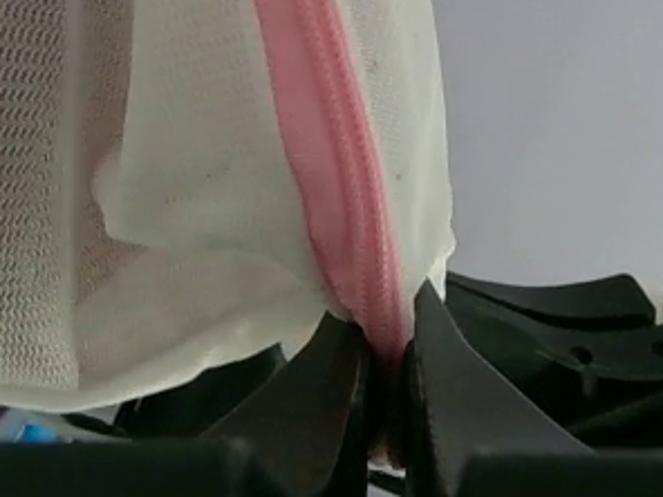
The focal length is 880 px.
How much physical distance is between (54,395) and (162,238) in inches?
1.68

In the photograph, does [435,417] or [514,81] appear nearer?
[435,417]

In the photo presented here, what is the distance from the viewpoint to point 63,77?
0.480 feet

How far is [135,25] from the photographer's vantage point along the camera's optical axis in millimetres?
132

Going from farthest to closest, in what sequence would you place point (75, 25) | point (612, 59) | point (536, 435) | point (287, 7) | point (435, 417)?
1. point (612, 59)
2. point (75, 25)
3. point (287, 7)
4. point (435, 417)
5. point (536, 435)

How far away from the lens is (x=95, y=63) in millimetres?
146

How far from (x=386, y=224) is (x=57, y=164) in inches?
2.53

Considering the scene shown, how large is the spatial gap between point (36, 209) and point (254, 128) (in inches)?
1.93

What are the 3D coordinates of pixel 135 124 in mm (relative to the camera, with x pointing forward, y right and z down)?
(136, -30, -19)

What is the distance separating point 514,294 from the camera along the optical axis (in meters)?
0.308

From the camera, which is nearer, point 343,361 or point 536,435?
point 536,435

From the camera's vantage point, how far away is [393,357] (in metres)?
0.104

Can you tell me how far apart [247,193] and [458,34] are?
62.0 cm

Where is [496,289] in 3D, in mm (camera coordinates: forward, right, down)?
(306, 58, 14)

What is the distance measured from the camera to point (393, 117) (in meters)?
0.120

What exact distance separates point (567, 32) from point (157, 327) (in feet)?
2.058

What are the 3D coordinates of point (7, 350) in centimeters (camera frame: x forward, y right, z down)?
(15.9, -5.6, 1.7)

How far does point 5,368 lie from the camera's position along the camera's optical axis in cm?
16.0

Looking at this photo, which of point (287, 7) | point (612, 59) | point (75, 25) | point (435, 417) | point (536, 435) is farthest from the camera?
point (612, 59)

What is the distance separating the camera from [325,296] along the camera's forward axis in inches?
4.80

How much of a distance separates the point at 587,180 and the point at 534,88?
0.098 metres

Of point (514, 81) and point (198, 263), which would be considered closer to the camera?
point (198, 263)

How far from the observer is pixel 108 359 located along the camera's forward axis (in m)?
0.164
